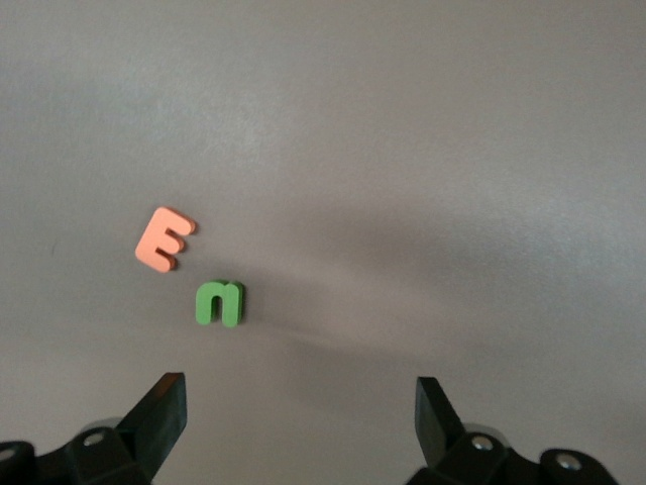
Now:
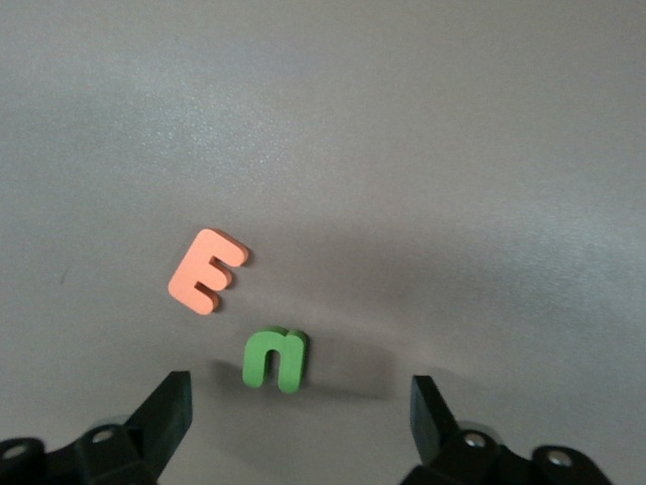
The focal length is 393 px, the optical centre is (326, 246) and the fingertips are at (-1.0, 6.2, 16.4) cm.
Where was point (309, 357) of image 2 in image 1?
[245, 300]
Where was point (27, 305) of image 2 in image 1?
[26, 272]
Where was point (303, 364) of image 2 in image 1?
[241, 306]
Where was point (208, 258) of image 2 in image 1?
[164, 229]
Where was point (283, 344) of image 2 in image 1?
[224, 291]
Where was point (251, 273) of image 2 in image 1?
[198, 240]
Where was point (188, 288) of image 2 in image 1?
[150, 253]
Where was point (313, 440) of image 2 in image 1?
[253, 361]
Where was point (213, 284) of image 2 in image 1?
[169, 249]
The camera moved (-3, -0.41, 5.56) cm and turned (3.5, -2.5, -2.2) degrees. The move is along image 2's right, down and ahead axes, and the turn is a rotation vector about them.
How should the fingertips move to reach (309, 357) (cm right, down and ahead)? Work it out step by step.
Match in image 1: (245, 300)
Lens distortion: small
Without the rotation = (245, 300) rotated by (-3.5, 2.5, 2.2) degrees = (260, 321)
Shift in x = 260 - 309 = -49 px
Pixels from centre = 260 - 326 = -66 px
Depth = (focal length * move right - pixels from centre * move ahead) / shift = (393 * (-3) - (-66) * 5.56) / (-49) = (-1179 - (-366.96)) / (-49) = -812.04 / (-49) = 16.6 cm
Right of the camera = (x - centre x) * depth / focal length = (309 - 326) * 16.6 / 393 = -0.7 cm
Down from the camera = (y - centre y) * depth / focal length = (357 - 246) * 16.6 / 393 = 4.7 cm
From the fingertips = (right, down, depth) - fingertips = (-0.7, 4.7, 16.6) - (-1.0, 6.2, 16.4) = (0.3, -1.5, 0.2) cm
Is that point where the fingertips would close? maybe
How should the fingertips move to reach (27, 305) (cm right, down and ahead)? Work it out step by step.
Match in image 1: (26, 272)
Lens distortion: small, but the shift is too small to rely on once the turn is undone
Depth ~ 16.6 cm
Right of the camera ~ -12.8 cm
Down from the camera ~ 2.5 cm
From the fingertips = (right, down, depth) - fingertips = (-12.8, 2.5, 16.6) - (-1.0, 6.2, 16.4) = (-11.8, -3.7, 0.2) cm
Is that point where the fingertips would close? no
